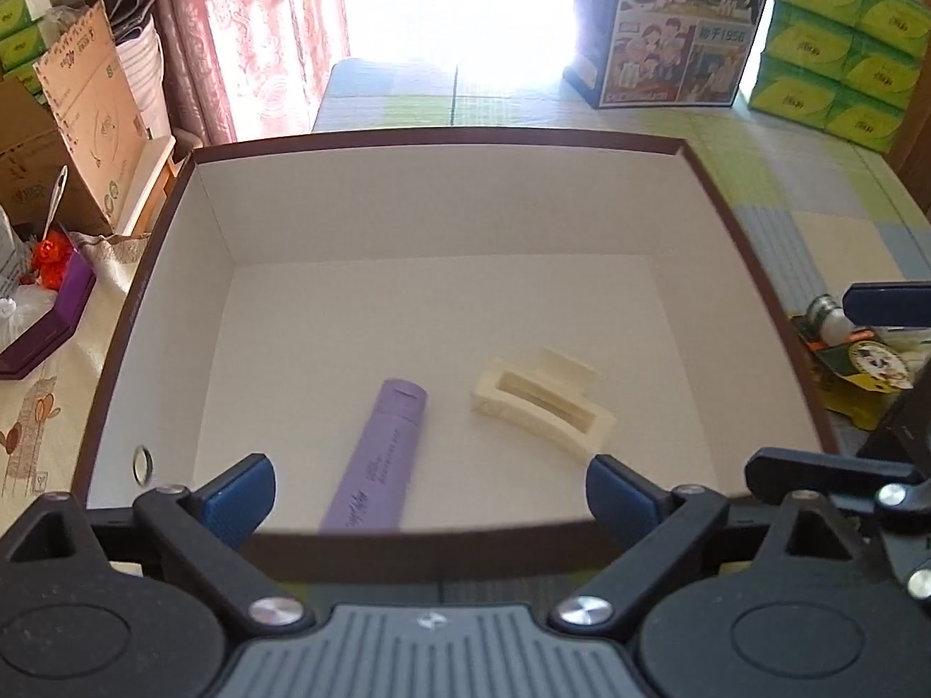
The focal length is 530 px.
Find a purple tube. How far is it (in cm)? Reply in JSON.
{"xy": [369, 499], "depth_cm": 28.0}
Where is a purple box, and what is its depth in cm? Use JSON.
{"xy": [55, 327], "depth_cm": 68.6}
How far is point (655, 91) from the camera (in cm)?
53.6
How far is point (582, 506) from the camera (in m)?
0.291
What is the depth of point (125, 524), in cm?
8.1
